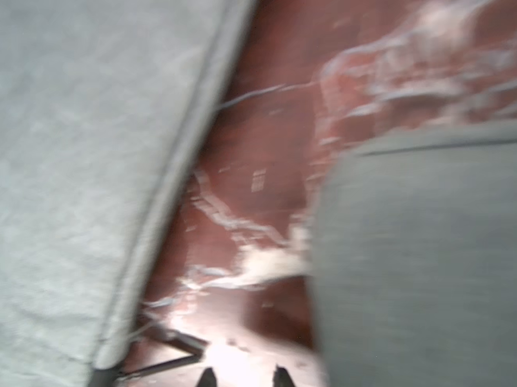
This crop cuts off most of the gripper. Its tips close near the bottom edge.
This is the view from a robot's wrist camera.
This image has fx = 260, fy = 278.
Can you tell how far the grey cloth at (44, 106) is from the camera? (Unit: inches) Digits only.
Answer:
3.5
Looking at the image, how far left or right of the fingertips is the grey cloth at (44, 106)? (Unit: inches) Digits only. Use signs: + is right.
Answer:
-2.6
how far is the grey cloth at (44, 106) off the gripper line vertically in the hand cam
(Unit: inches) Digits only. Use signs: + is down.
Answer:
-3.3
